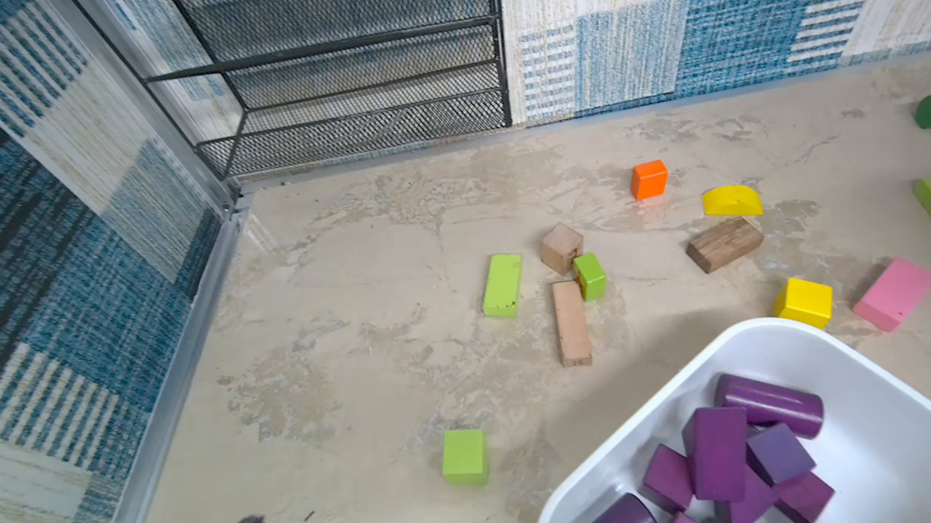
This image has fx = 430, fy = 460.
If a cloth is pulled across the picture starting from the right edge, which gets covered first: the lime-green block at 465,457 or the purple cube at 714,436? the purple cube
If a robot mixed up left and right and fetched what it thought was the right one of the lime-green block at 465,457 and the purple cube at 714,436 in this image, which would it bring, the lime-green block at 465,457 or the purple cube at 714,436? the lime-green block
